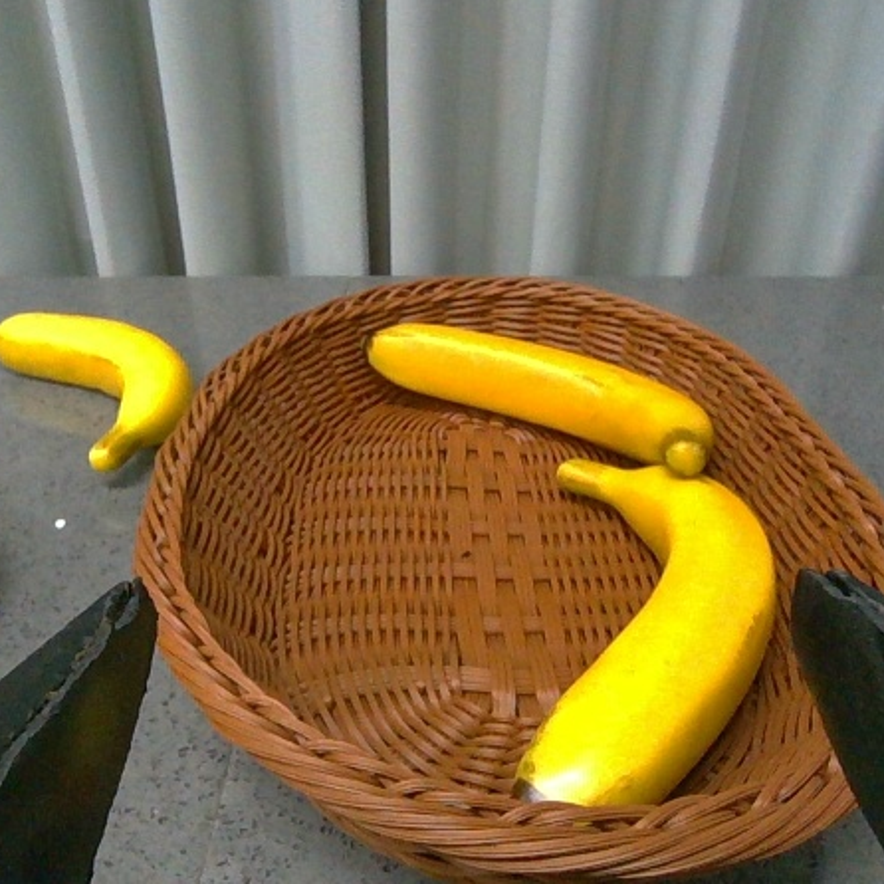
1. Would a camera move just long enough to touch the yellow banana at [585, 397] be too short to touch the curved banana at [637, 720]?
No.
2. If the photo were flipped horizontally, which side would the curved banana at [637, 720] be on, right or left?
Left.
3. If they were exactly equal in size, which would fill more of the frame: the curved banana at [637, 720] or the yellow banana at [585, 397]?
The curved banana.
4. Judged from the camera's view, is the sentence 'the curved banana at [637, 720] is not on the gripper's right' false or true?
False.
